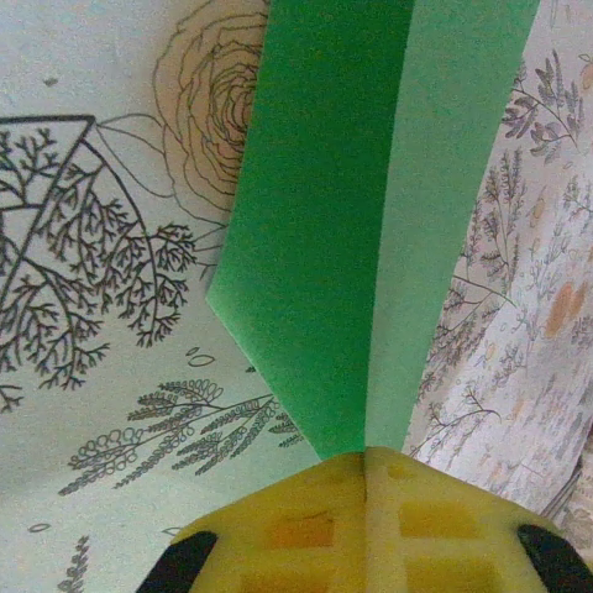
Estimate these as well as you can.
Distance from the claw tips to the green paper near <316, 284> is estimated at 3.8cm.
